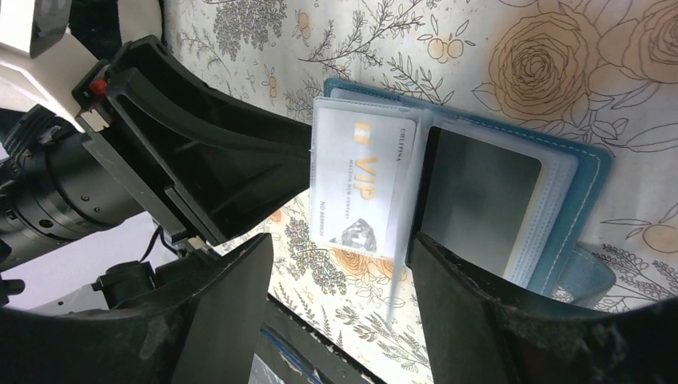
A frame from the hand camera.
Input: depth of point (132, 208) relative to point (624, 217), how much more
(in centimetres) No need to be exact. Don't use digits.
Output: six centimetres
Input: depth of point (416, 365) relative to point (536, 324), how much more
(in centimetres) No need to be exact. Don't use digits.
Output: nineteen centimetres
Input: depth of point (470, 29) relative to point (644, 127), how much more
(in centimetres) No need to be exact. Don't use digits.
Output: three centimetres
Input: What is the distance between point (624, 217) and point (644, 127), measured point to point in centimetres? No need to be exact. Don't use digits.
Output: three centimetres
